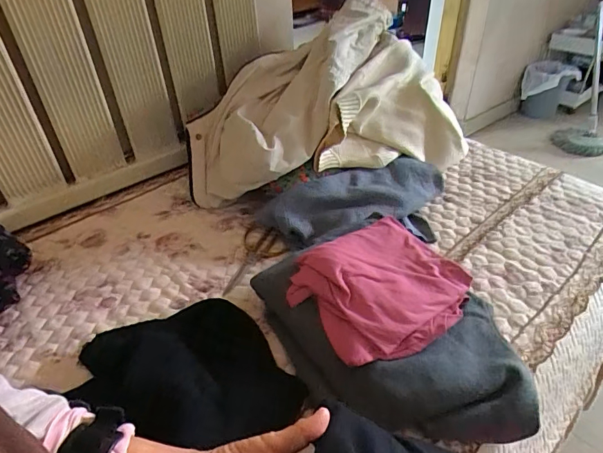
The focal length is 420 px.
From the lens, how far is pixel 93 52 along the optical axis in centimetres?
72.0

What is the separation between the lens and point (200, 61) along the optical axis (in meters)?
0.814

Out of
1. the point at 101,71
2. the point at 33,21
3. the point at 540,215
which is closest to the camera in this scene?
the point at 33,21

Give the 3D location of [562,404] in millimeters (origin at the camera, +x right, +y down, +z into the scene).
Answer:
(371, 253, 596)

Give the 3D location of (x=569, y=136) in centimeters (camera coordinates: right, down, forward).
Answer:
(126.8, -42.4, 198.5)

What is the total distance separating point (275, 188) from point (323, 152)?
11.0 cm

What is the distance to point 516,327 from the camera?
60.8 centimetres

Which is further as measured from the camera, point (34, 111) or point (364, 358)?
point (34, 111)

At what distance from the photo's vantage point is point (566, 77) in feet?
7.659

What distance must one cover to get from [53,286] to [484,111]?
2.081 m

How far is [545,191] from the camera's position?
895mm

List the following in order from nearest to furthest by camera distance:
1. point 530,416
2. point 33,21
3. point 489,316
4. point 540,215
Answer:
point 530,416
point 489,316
point 33,21
point 540,215

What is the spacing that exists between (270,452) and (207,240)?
480 millimetres

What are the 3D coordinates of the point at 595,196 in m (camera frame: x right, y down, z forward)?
(0.624, -0.064, 0.891)

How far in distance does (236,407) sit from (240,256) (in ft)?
0.977

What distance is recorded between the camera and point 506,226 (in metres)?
0.792

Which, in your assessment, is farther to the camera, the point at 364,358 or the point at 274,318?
the point at 274,318

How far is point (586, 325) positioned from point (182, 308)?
0.615 metres

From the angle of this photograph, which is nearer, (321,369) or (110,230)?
(321,369)

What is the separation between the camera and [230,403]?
0.474 meters

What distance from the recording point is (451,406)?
1.560 ft

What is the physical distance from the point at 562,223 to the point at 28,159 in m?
1.002

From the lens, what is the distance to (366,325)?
519 millimetres
